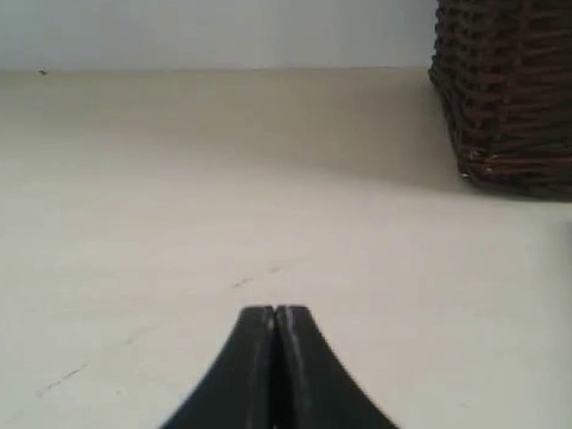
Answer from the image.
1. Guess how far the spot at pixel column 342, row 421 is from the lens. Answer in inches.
It's about 3.0 inches away.
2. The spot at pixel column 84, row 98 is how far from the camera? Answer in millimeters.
It's 565 millimeters away.
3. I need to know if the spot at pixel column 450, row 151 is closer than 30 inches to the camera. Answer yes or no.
Yes
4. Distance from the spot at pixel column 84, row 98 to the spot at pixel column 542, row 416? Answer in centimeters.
Roughly 47.3 centimeters in a straight line.
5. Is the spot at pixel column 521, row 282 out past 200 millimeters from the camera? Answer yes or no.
Yes
